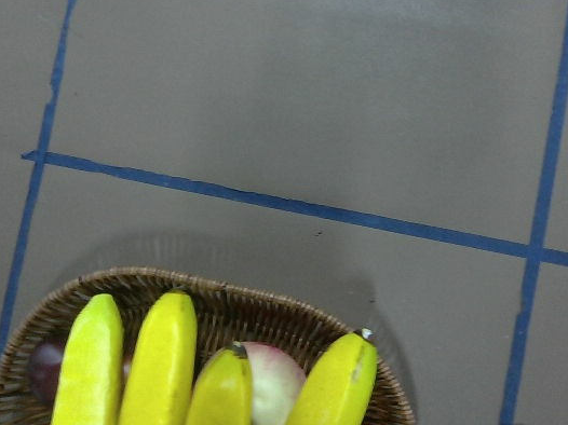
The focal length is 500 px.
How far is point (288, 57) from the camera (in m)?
0.399
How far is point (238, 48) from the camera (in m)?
0.404
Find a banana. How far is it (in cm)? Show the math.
Position in the image: (334, 397)
Edges: (311, 369), (369, 397)
Apparent span = √((369 - 311)² + (397 - 369)²) = 64 px
Actual span ≈ 3.8 cm
Depth = focal length · actual span / apparent span = 500 · 3.8 / 64 = 29.7 cm
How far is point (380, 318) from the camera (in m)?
0.378
